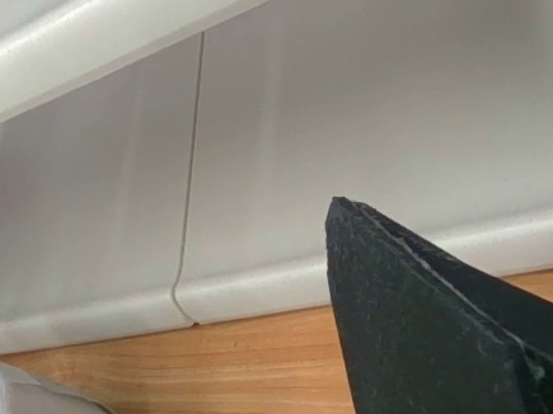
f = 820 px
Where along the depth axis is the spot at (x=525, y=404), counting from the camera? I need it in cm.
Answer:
8.2 cm.
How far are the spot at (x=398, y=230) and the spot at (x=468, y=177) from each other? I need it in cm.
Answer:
26.3 cm.
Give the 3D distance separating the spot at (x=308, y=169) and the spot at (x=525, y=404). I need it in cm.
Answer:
36.0 cm.
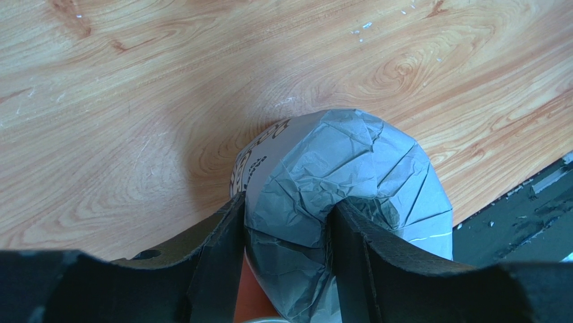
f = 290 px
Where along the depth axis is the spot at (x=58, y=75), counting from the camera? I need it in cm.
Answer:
18.1 cm.
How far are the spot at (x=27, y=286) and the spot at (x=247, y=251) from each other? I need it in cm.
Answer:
10.1 cm.
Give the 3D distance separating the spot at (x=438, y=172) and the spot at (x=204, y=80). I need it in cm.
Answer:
22.8 cm.
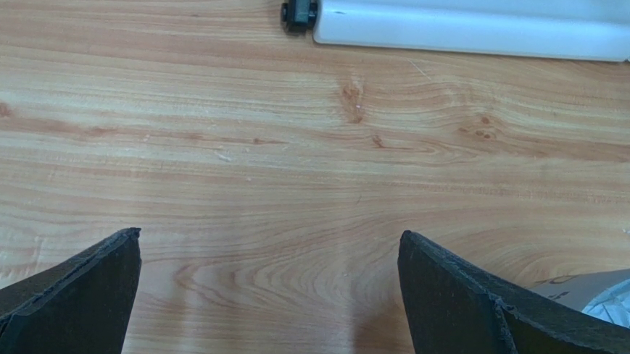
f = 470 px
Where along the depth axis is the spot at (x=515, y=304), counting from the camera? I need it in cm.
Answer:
9.3 cm.
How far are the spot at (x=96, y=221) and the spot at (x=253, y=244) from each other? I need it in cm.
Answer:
8.8 cm.
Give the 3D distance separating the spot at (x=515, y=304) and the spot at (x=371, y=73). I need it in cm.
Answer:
24.2 cm.
